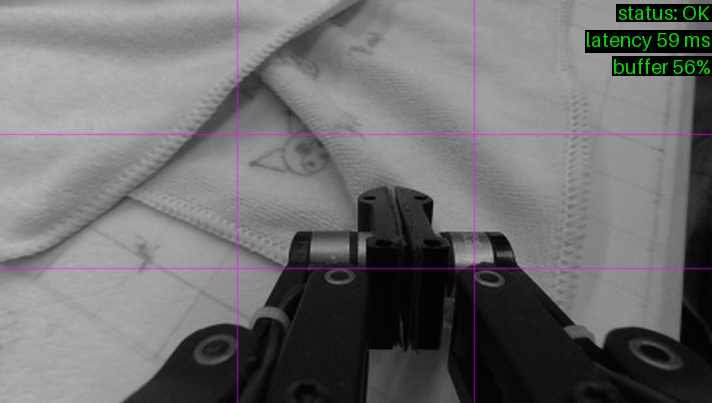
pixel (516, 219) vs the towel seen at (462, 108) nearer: Pixel (516, 219)
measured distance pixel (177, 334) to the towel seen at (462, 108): 11.3 cm
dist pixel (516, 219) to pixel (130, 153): 11.2 cm
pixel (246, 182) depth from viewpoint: 10.5 cm
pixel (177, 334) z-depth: 10.1 cm
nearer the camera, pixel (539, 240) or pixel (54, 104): Pixel (539, 240)
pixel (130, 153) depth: 10.6 cm
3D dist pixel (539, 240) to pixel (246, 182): 8.2 cm
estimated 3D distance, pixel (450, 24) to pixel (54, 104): 15.7 cm
